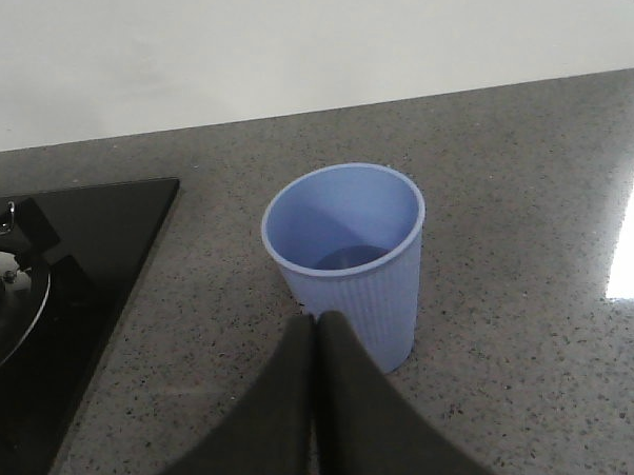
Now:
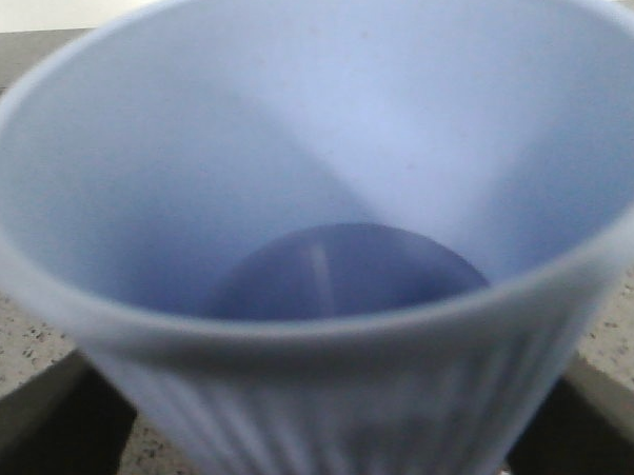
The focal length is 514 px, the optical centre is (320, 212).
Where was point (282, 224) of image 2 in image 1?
[331, 251]
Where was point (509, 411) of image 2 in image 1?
[403, 300]
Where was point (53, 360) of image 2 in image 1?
[229, 320]
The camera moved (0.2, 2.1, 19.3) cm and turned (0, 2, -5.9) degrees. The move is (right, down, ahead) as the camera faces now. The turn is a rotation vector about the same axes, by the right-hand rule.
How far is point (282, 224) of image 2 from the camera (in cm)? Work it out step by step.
Same point in image 1: (331, 251)
Lens distortion: small
Without the rotation = (331, 251) rotated by (0, -2, 5.9) degrees = (309, 251)
Disparity in x = 309 - 282 = 27 px
Pixels from centre = 309 - 320 = -11 px
Depth = (focal length * move right - pixels from centre * move ahead) / disparity = (514 * 0.2 - (-11) * 19.3) / 27 = (102.8 - (-212.3)) / 27 = 315.1 / 27 = 11.7 cm
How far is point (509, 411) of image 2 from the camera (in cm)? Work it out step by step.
Same point in image 1: (403, 300)
Lens distortion: small
Without the rotation = (403, 300) rotated by (0, -2, 5.9) degrees = (375, 307)
Disparity in x = 375 - 509 = -134 px
Pixels from centre = 375 - 320 = 55 px
Depth = (focal length * move right - pixels from centre * move ahead) / disparity = (514 * 0.2 - 55 * 19.3) / (-134) = (102.8 - 1061.5) / (-134) = -958.7 / (-134) = 7.2 cm
